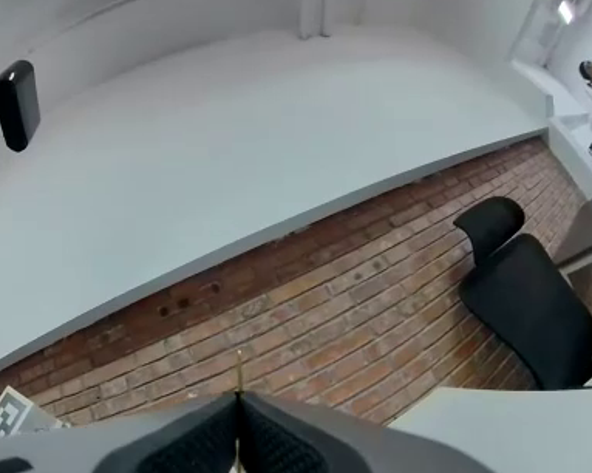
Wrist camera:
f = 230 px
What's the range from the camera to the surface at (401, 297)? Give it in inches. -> approx. 30.8 inches
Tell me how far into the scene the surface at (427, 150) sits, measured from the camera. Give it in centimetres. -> approx. 96.5 centimetres
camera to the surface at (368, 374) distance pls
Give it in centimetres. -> approx. 64.2 centimetres
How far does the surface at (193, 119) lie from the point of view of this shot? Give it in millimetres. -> approx. 951 millimetres
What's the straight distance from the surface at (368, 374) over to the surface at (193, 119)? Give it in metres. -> approx. 1.200 metres
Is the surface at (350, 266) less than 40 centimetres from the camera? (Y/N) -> N
